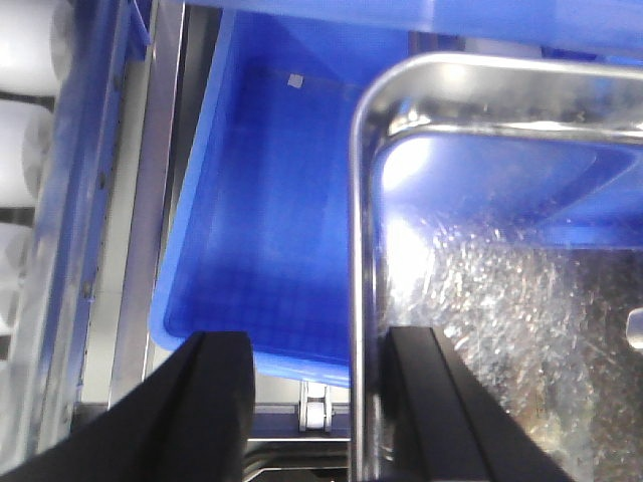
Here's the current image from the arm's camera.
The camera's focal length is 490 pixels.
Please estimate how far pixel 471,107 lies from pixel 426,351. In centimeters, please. 8.2 centimeters
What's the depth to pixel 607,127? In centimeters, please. 15.8 centimeters
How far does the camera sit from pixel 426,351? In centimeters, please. 10.2 centimeters
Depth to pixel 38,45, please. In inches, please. 8.0 inches
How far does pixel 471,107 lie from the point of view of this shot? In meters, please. 0.150 meters
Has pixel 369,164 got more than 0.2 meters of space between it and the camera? nope
